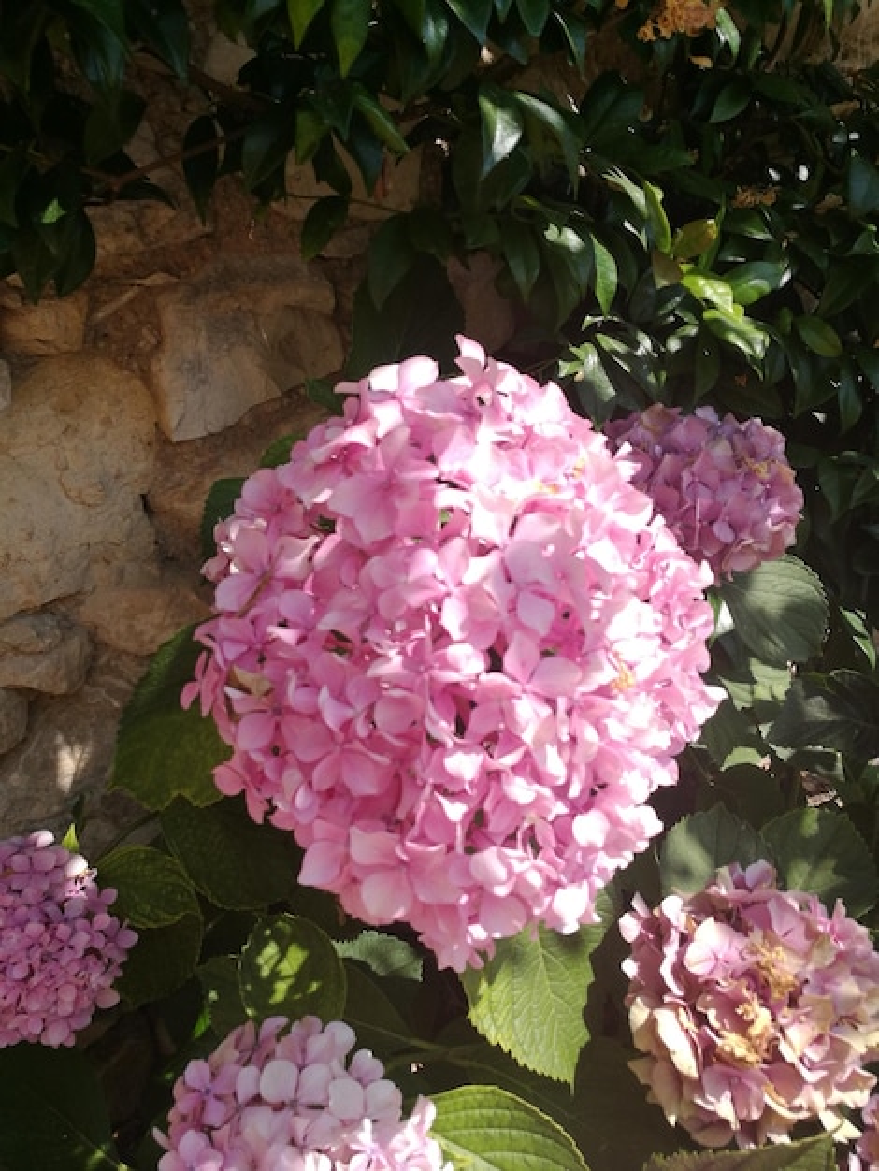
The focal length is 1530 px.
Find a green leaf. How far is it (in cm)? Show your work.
Location: (754, 1158)
Endpoints: (644, 1166), (835, 1155)
Size in pixels = √((835 - 644)² + (1166 - 1155)²) = 191 px
Actual size ≈ 8.5 cm
Distance from the camera = focal length · actual size / size in pixels = 1530 · 8.5 / 191 = 68.1 cm
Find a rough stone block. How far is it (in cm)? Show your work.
Location: (240, 341)
Endpoints: (158, 404), (322, 279)
Size in pixels = √((322 - 158)² + (404 - 279)²) = 206 px
Actual size ≈ 12.2 cm
Distance from the camera = focal length · actual size / size in pixels = 1530 · 12.2 / 206 = 90.6 cm
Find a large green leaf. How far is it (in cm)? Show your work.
Location: (167, 736)
Endpoints: (163, 807), (180, 631)
Size in pixels = √((180 - 163)² + (807 - 631)²) = 177 px
Actual size ≈ 8.7 cm
Distance from the camera = focal length · actual size / size in pixels = 1530 · 8.7 / 177 = 75.2 cm
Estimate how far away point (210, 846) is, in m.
0.810
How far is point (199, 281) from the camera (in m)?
0.884
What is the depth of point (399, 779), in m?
0.609
